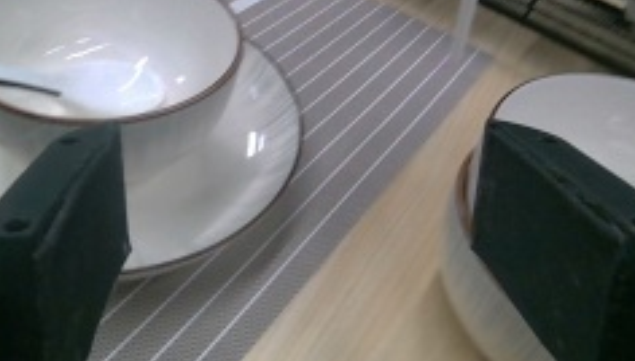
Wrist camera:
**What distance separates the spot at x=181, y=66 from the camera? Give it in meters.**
0.266

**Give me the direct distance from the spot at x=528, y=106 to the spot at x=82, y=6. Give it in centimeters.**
20.1

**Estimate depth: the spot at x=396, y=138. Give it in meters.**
0.333

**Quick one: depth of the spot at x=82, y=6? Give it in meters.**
0.261

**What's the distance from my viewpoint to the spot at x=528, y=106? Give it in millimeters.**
233

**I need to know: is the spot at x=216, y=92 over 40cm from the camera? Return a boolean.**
False

